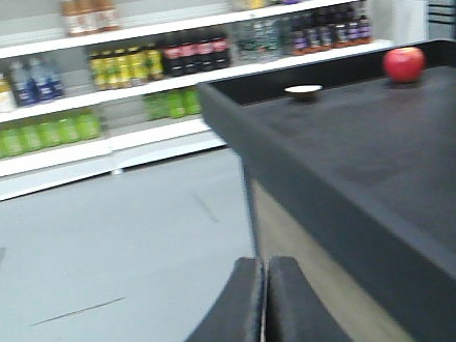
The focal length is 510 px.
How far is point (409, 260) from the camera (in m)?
0.511
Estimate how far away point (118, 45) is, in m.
2.974
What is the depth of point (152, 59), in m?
2.933
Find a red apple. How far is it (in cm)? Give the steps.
Pixel: (403, 62)
Endpoints: (384, 64), (424, 64)
Size in the image = 424 − 384 = 40 px
Physical size ≈ 9.9 cm
Depth = focal length × physical size / size in the image = 510 × 9.9 / 40 = 126.2 cm
